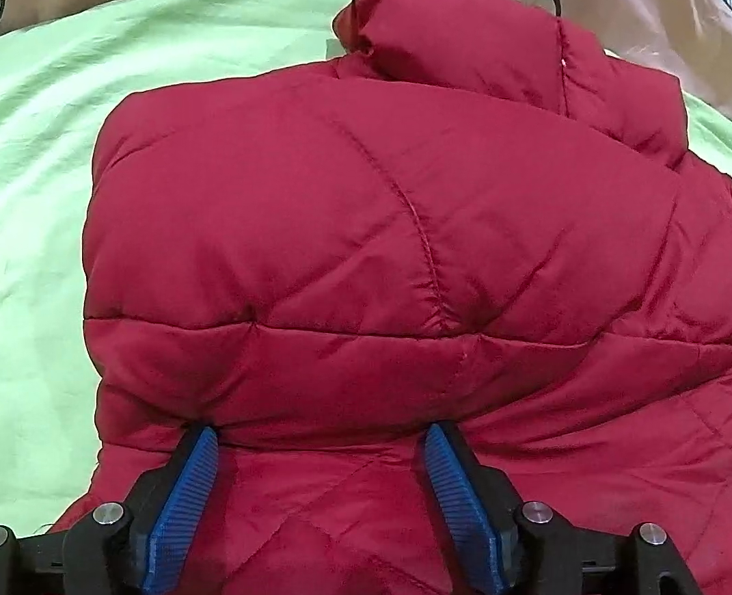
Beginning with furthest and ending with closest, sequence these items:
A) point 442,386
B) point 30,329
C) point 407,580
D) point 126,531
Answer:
1. point 30,329
2. point 442,386
3. point 407,580
4. point 126,531

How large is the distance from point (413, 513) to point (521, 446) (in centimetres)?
3.6

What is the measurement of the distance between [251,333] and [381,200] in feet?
0.139

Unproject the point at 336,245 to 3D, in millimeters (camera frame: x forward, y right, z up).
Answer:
(92, -6, 11)

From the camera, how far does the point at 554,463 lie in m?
0.105

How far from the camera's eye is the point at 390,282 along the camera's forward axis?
0.094 meters

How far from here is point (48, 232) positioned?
0.528 feet

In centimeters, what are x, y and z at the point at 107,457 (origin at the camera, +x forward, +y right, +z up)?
(9.1, -6.8, -4.2)

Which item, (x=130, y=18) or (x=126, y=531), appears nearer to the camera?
(x=126, y=531)

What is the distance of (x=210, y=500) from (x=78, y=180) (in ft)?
0.591

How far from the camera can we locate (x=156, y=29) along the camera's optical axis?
208 mm

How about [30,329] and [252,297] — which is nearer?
[252,297]

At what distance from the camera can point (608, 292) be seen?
10.2 centimetres

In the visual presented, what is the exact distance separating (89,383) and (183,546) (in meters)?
0.099

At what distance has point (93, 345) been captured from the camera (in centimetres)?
9.2

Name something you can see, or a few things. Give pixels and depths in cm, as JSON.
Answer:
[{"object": "red quilted puffer jacket", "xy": [382, 239], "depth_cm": 9.4}]

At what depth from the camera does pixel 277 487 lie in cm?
9.6

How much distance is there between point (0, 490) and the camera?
0.336ft
